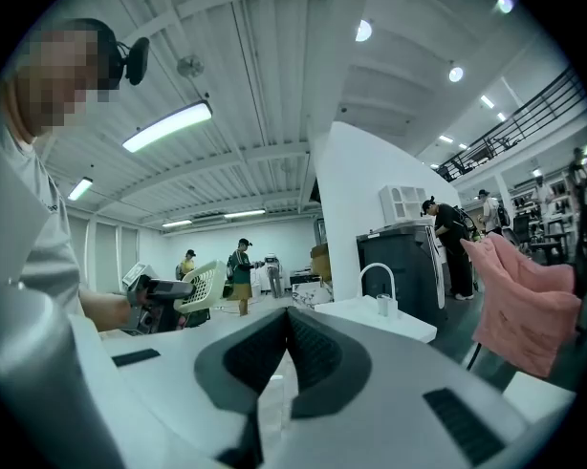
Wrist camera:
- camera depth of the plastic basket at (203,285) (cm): 22
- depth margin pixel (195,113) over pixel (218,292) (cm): 69
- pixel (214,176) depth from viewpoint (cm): 246
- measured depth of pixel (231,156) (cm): 195
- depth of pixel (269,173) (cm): 272
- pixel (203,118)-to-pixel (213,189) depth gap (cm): 195
